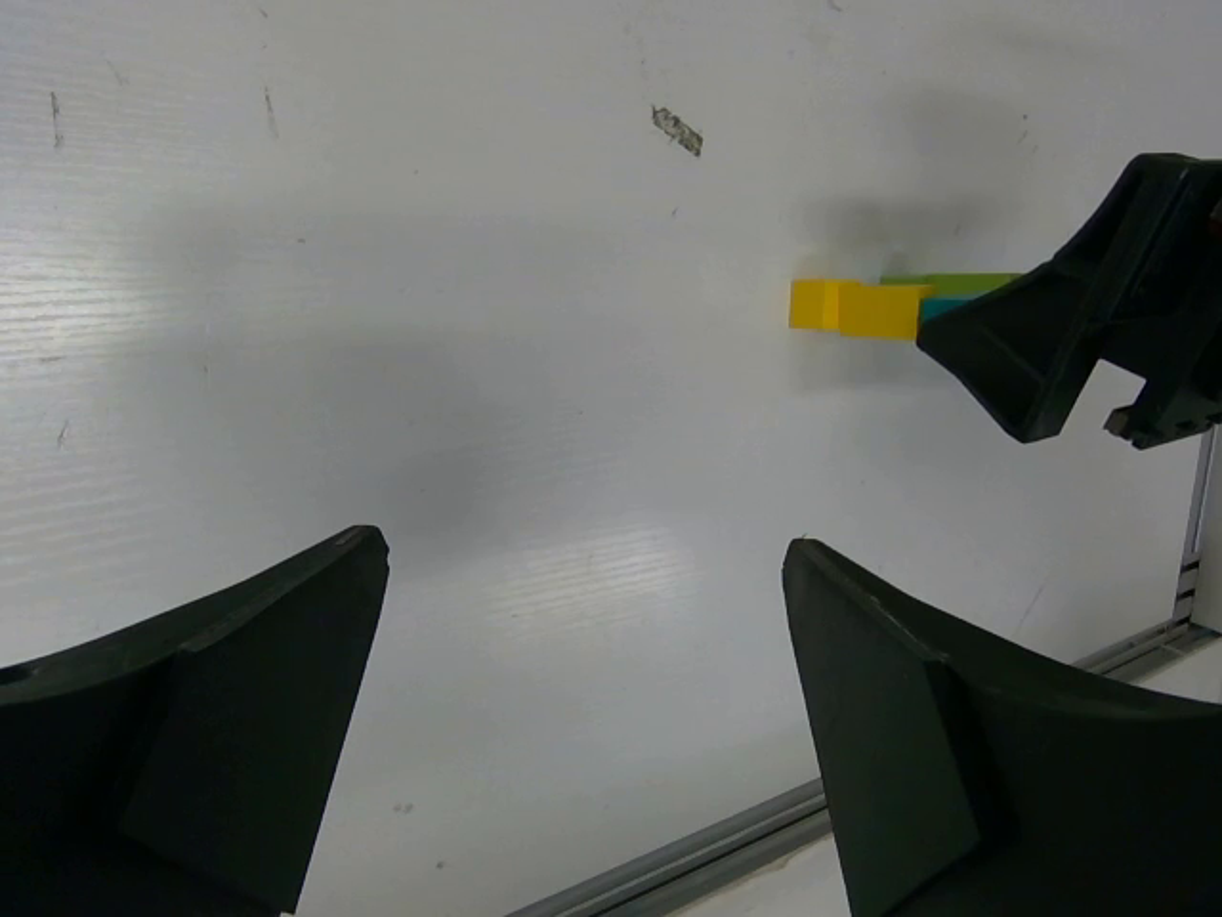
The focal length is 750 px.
(1) What is the position of the small dark scrap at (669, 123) expressed in the camera frame? Axes: x right, y down, z forward. Answer in centimeters.
Solution: [2.7, -15.7, 34.3]
